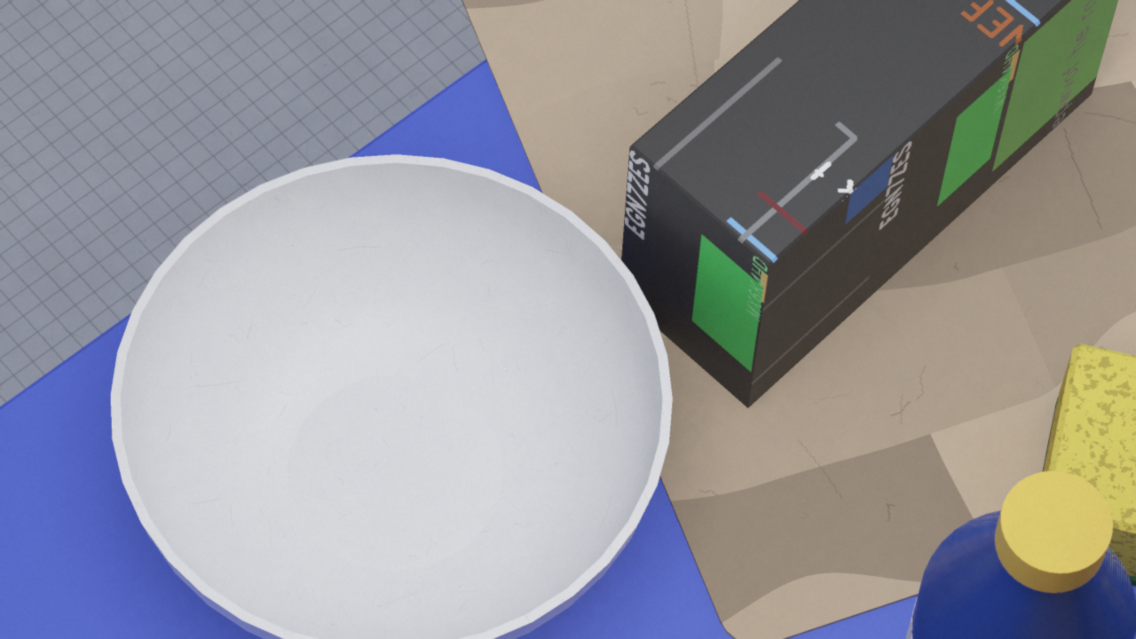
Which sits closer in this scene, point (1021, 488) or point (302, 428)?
point (1021, 488)

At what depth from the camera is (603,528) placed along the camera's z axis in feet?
3.813

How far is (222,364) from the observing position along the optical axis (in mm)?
1198

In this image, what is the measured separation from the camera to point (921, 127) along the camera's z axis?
3.771 feet

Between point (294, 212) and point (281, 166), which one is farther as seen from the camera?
point (281, 166)

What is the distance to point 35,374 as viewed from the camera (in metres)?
1.963

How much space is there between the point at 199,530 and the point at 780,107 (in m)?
0.226

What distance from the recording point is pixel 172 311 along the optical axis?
3.871 feet

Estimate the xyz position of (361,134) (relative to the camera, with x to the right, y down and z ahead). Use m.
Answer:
(-0.114, -0.102, 2.037)

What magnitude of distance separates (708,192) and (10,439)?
0.811 feet

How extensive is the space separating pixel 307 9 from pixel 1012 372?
92.2 cm

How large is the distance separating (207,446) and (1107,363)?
11.39 inches

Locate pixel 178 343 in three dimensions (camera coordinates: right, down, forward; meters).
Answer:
(-0.125, 0.008, 1.185)

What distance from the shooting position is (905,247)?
1.224m

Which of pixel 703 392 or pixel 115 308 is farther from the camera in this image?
pixel 115 308

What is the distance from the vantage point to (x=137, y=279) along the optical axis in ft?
6.534

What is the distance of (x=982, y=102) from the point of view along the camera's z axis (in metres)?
1.179
